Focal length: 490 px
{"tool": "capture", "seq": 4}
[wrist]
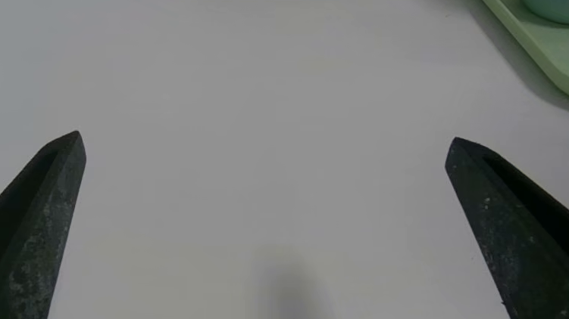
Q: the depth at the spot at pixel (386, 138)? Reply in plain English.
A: Depth: 257 millimetres.
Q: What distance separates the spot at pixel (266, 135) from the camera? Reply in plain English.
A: 259 millimetres, roughly.
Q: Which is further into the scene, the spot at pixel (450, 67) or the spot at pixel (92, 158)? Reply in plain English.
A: I'd go with the spot at pixel (450, 67).
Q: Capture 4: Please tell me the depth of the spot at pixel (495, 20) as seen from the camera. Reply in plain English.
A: 334 millimetres.
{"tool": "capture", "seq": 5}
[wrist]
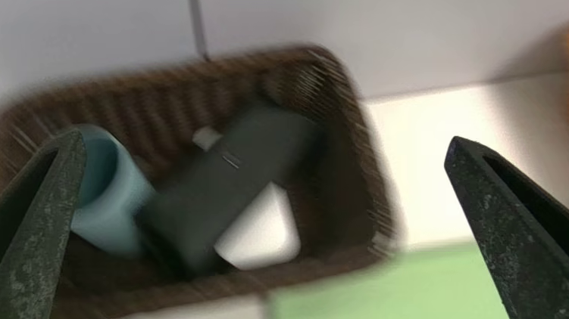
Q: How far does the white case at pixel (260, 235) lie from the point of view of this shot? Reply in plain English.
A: Estimated at 436 millimetres.
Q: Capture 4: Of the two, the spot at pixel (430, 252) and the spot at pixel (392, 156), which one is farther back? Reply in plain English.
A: I think the spot at pixel (392, 156).
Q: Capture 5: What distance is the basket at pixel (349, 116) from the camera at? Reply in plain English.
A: Estimated at 398 millimetres.
